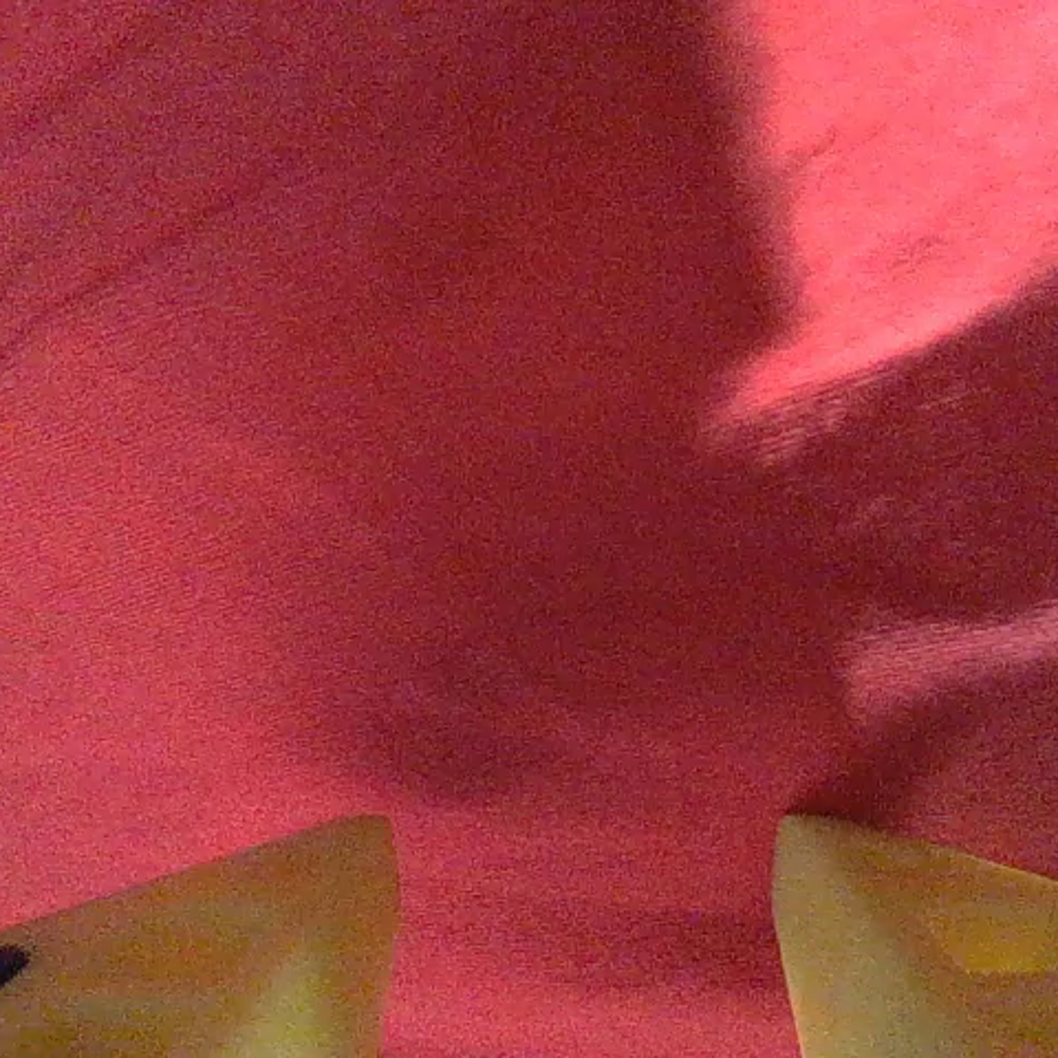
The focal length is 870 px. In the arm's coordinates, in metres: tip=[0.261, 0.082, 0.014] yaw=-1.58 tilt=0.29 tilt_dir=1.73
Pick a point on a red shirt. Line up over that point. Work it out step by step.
Red shirt: pixel (303, 441)
Where the gripper would land: (598, 820)
Error right in the image ≈ -0.029 m
Error up in the image ≈ 0.044 m
Image right, in the arm's axes = (cos(yaw), sin(yaw)) = (cos(-1.58), sin(-1.58)) = (-0.009, -1.000)
Image up, in the arm's axes = (-sin(yaw), cos(yaw)) = (1.000, -0.009)
Move = error right × image right + error up × image up = -0.029 × (-0.009, -1.000) + 0.044 × (1.000, -0.009) = (0.044, 0.029) m
Goal = tip + move = (0.261, 0.082) + (0.044, 0.029) = (0.305, 0.111) m
Distance to move = √(0.044² + 0.029²) = 0.053 m
Lined up to begin with (within 0.02 m)? 0.053 ≥ 0.02, so no
